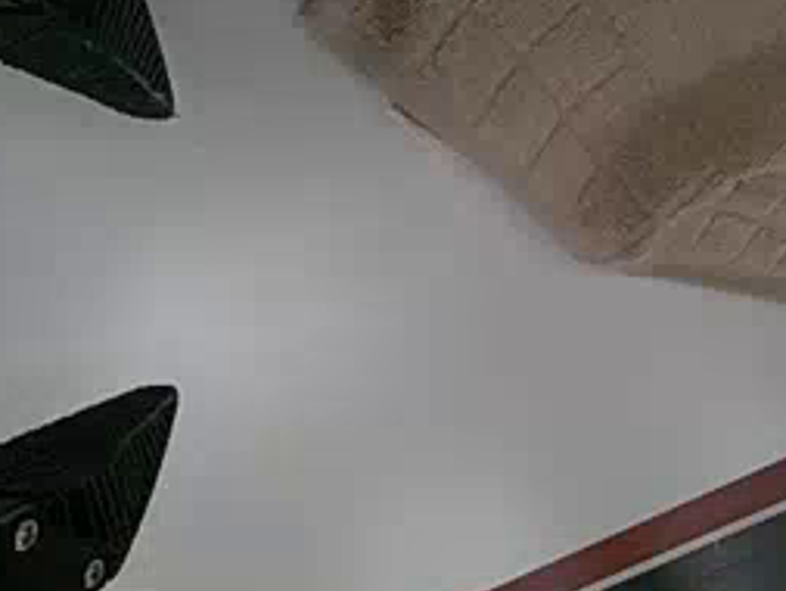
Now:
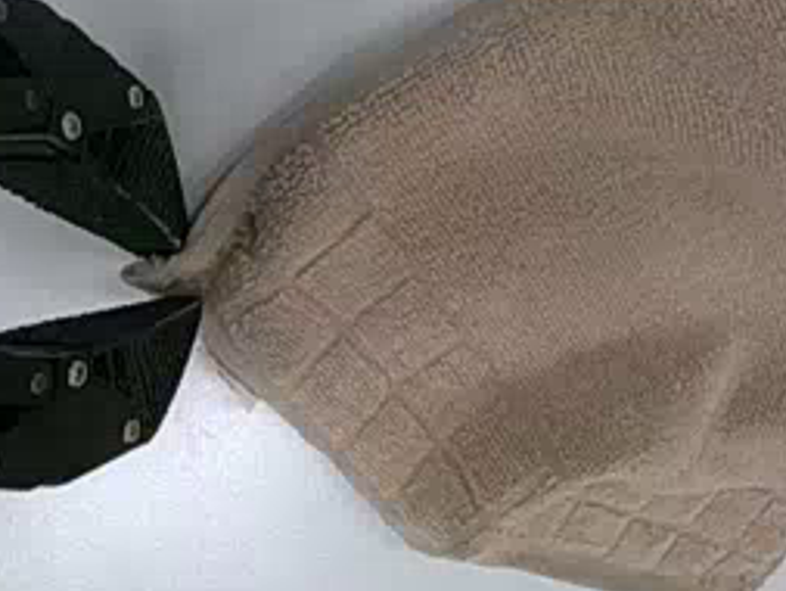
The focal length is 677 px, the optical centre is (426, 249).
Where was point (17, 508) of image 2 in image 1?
[231, 276]
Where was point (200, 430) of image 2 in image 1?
[377, 186]
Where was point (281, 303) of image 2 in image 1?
[446, 51]
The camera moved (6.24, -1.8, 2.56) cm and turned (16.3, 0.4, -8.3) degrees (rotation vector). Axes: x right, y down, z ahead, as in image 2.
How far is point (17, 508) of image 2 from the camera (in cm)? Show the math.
In image 1: (231, 276)
Lens distortion: small
Without the rotation = (231, 276) rotated by (-16.3, -0.4, 8.3) degrees = (200, 445)
Shift in x = 200 − 17 = 183 px
Pixels from centre = 200 − 426 = -226 px
Depth = (focal length × move right − pixels from centre × move ahead) / shift = (677 × 6.24 − (-226) × 2.56) / 183 = (4224.48 − (-578.56)) / 183 = 4803.04 / 183 = 26.2 cm
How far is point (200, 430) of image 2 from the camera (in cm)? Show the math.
In image 1: (377, 186)
Lens distortion: small
Without the rotation = (377, 186) rotated by (-16.3, -0.4, 8.3) degrees = (367, 373)
Shift in x = 367 − 200 = 167 px
Pixels from centre = 367 − 426 = -59 px
Depth = (focal length × move right − pixels from centre × move ahead) / shift = (677 × 6.24 − (-59) × 2.56) / 167 = (4224.48 − (-151.04)) / 167 = 4375.52 / 167 = 26.2 cm
